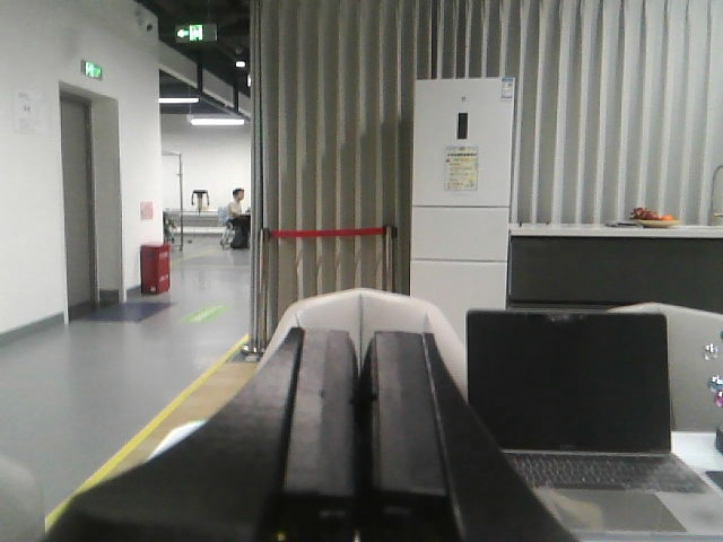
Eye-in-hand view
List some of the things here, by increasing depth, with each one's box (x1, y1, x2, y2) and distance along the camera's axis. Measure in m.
1. open laptop: [467, 311, 723, 541]; 0.836 m
2. white chair: [611, 303, 723, 431]; 1.125 m
3. white chair: [260, 288, 468, 399]; 1.249 m
4. white refrigerator: [410, 78, 514, 341]; 3.261 m

